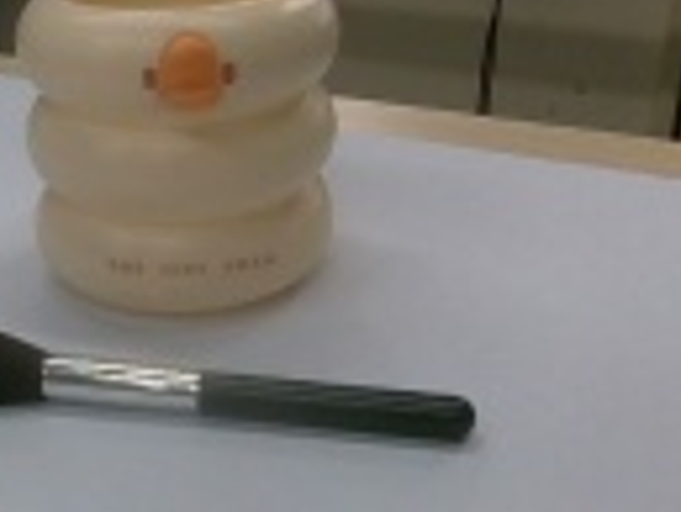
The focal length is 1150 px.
Please determine whether the point at (556,488) is closer to the camera than the point at (382,287). Answer: yep
Give the 3D distance separating the point at (578,256) and the point at (604,124). Answer: approx. 126.2 cm
How much farther than the point at (562,409) is the point at (604,124) from the camera? Answer: approx. 131.2 cm
Tell me the distance from the viewpoint to the point at (578,256). Answer: approx. 42.3 cm
Tell me the distance between the camera and the point at (102,118). Answer: approx. 34.6 cm
